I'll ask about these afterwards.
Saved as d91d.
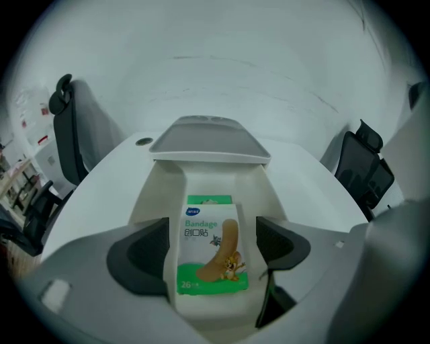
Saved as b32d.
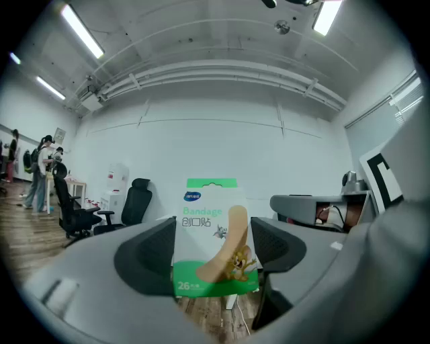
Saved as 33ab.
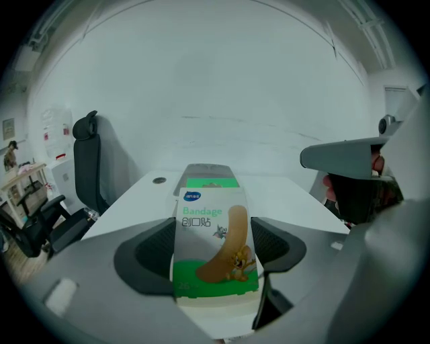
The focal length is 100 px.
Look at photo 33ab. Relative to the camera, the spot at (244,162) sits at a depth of 23.5 inches.
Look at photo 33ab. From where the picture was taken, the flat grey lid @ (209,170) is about 16.1 inches away.
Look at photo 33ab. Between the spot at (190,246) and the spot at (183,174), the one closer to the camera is the spot at (190,246).
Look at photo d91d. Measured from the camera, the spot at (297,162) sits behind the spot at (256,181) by 7.1 inches.
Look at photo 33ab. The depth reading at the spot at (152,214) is 11.2 inches.
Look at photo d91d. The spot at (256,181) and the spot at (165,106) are 18.1 inches apart.
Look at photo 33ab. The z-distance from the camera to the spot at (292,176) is 26.0 inches.
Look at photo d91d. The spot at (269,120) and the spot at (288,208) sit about 17.0 inches from each other.
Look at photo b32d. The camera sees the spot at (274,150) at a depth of 53.0 inches.
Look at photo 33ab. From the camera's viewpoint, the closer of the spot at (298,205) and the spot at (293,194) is the spot at (298,205).
